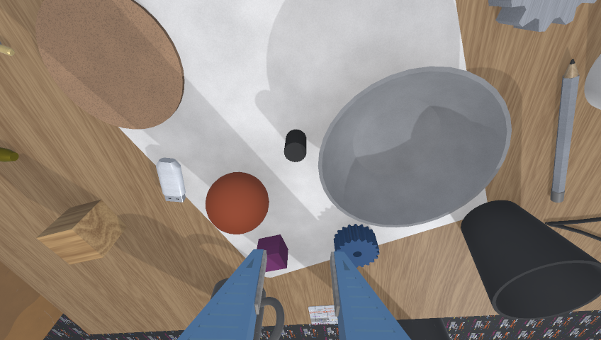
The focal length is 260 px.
Okay, the cap at <295, 146> versus the gear at <357, 244>: which one's closer to the camera?
[A] the gear
[B] the cap
=> B
The plug at <171, 179> or the coaster at <111, 60>: which one is farther away from the camera?
[A] the plug
[B] the coaster
=> A
Tell me the distance between the camera and the block at <274, 252>.
[A] 550 mm
[B] 284 mm
[C] 1065 mm
[D] 147 mm
=> B
Camera distance of the bowl at <414, 146>?
[A] 398 mm
[B] 137 mm
[C] 233 mm
[D] 679 mm
=> C
Where along the depth axis is the ball at <237, 202>, counting from the camera?
[A] 213 mm
[B] 151 mm
=> A
Checking: how far is the plug at <171, 179> from the cap at <295, 146>?
[A] 33 mm
[B] 250 mm
[C] 65 mm
[D] 128 mm
=> D
What's the 3D distance the ball at <237, 202> to the gear at <357, 244>?
[A] 141 mm
[B] 92 mm
=> A
At what distance from the camera does the surface at <368, 131> appear?
[A] 158 mm
[B] 225 mm
=> B
